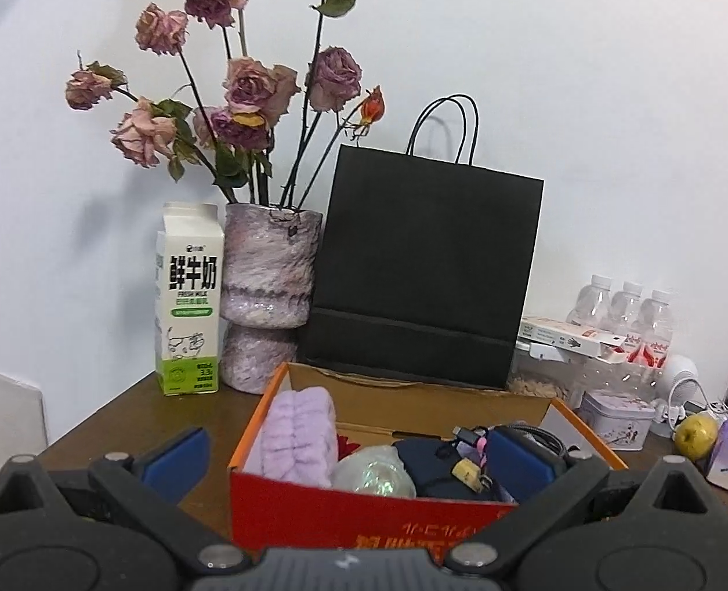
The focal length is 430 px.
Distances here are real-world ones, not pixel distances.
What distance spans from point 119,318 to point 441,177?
570mm

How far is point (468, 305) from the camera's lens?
0.517 metres

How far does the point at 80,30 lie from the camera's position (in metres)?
0.586

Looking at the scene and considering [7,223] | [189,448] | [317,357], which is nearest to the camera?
[189,448]

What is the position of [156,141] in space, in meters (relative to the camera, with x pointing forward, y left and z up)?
(0.401, 0.216, 0.166)

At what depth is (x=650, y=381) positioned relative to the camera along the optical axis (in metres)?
0.584

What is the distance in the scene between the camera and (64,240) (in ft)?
2.138

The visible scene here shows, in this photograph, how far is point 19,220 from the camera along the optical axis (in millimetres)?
650

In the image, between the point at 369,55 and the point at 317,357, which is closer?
the point at 317,357

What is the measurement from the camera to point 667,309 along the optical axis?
0.594 meters

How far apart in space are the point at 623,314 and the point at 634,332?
0.115 feet

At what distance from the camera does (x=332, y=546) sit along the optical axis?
26.5 centimetres

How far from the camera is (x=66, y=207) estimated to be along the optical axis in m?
0.643

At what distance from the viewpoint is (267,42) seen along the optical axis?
586mm

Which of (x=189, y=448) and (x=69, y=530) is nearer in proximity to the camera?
(x=69, y=530)

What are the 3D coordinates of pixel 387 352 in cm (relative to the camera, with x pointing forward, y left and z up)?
(53.2, -2.9, -7.1)

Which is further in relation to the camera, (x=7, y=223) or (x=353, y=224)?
(x=7, y=223)

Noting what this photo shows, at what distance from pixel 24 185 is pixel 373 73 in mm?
688

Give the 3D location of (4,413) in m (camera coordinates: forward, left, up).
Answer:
(0.707, 0.817, -0.255)

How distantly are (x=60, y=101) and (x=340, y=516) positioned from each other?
840 mm

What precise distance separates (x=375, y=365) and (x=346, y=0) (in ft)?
1.361

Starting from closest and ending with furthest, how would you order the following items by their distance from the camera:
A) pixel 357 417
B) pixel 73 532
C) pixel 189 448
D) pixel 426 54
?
pixel 73 532 → pixel 189 448 → pixel 357 417 → pixel 426 54

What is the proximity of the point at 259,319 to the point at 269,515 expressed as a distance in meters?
0.291
